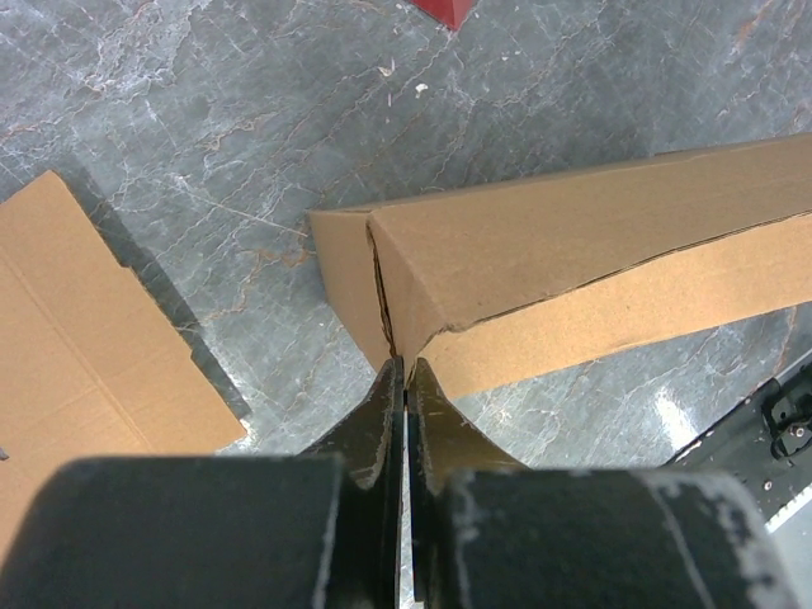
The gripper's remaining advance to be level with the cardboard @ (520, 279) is 1.2 cm.
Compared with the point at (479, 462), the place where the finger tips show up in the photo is higher.
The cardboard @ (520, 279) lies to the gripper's right.
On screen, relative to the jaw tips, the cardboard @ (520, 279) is higher.
